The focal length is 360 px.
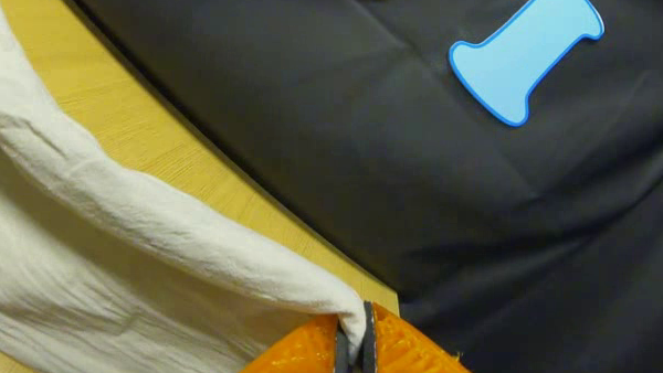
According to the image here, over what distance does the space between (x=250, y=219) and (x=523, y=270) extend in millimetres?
497

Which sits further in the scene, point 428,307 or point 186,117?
point 428,307

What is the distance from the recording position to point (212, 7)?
392 millimetres

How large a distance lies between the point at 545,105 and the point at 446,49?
0.184 m

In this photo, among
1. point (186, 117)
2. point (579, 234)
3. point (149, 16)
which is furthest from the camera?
point (579, 234)

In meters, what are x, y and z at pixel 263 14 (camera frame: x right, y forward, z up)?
(-0.090, 0.398, 0.246)

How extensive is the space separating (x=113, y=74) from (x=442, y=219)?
55.8 centimetres

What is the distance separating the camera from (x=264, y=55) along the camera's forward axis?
0.420 metres

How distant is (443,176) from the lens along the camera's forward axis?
0.485 metres

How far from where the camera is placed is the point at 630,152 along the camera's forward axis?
49.8 cm

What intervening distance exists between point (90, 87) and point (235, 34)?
0.710ft

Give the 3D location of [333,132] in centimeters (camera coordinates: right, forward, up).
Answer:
(0.2, 46.1, 8.0)

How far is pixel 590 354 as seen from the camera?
0.474 meters

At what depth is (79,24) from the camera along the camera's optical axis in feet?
1.387

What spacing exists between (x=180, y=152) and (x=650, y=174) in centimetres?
88.7

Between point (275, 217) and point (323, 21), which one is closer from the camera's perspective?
point (323, 21)

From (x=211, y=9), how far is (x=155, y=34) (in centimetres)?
9.4

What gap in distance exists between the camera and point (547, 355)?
52.1cm

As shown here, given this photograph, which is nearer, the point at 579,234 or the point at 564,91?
the point at 564,91

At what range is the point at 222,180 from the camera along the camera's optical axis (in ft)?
1.579

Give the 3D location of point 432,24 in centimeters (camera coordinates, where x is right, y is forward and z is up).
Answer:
(13.1, 40.4, 23.8)

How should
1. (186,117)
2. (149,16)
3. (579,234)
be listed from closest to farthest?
(149,16), (186,117), (579,234)

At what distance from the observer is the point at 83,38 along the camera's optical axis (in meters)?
0.418
